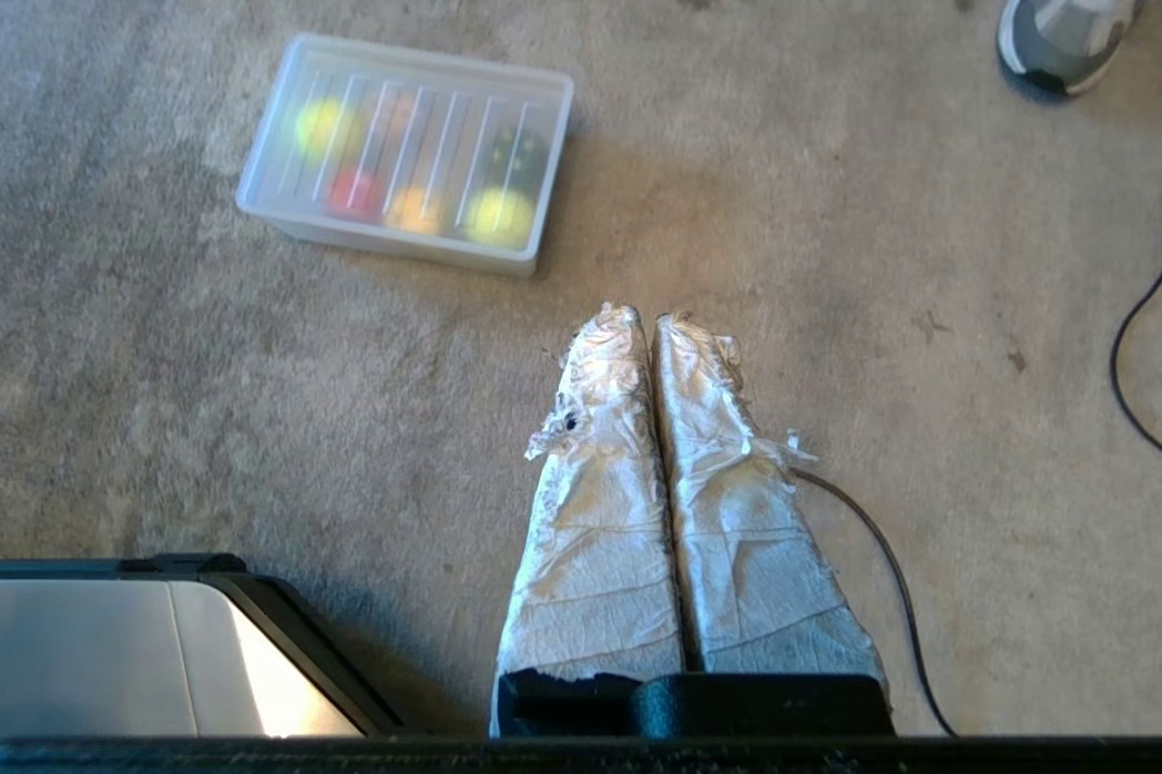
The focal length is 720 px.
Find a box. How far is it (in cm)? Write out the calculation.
Location: (395, 241)
Edges: (257, 128), (556, 178)
Size in the image = sqrt((556 - 257)**2 + (178 - 128)**2) = 303 px
Real size ~ 27.9 cm
Distance = focal length * real size / size in the image = 720 * 27.9 / 303 = 66.3 cm
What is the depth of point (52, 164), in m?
0.728
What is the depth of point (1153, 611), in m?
0.625
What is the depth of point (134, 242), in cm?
70.7
